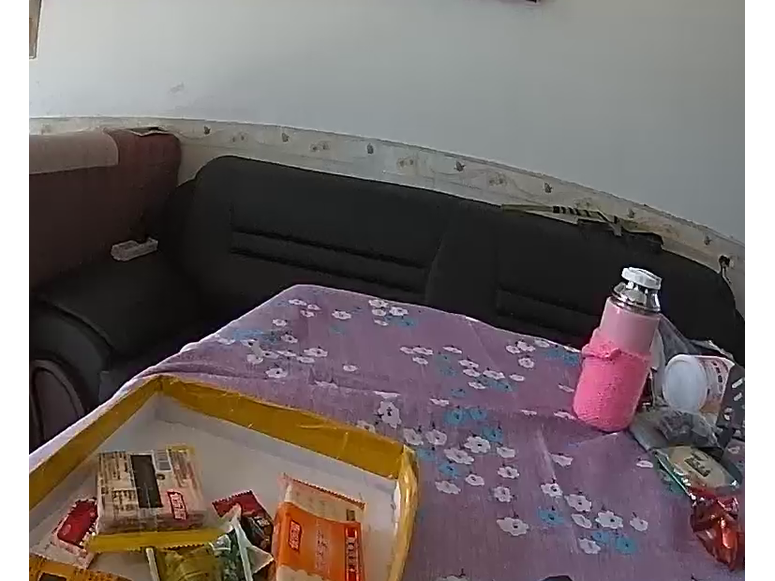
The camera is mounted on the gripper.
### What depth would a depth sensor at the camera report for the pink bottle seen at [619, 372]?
approximately 608 mm

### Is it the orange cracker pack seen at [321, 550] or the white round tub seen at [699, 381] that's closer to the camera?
the orange cracker pack

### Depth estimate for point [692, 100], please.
approximately 1685 mm

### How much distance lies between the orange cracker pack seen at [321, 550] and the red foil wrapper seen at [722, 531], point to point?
approximately 374 mm

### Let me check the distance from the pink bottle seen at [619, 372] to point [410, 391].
approximately 239 mm

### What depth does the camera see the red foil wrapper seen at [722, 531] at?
approximately 431 mm

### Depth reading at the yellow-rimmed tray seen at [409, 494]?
approximately 374 mm

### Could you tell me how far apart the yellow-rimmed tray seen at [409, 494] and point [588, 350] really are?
approximately 349 mm

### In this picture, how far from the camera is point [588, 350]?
approximately 638 mm

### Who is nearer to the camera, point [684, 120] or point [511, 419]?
point [511, 419]

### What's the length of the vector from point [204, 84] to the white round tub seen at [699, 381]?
approximately 1833 mm

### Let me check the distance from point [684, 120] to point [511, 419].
approximately 1610 mm

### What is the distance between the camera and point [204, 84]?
approximately 1932 mm

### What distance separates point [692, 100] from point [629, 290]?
approximately 1483 mm

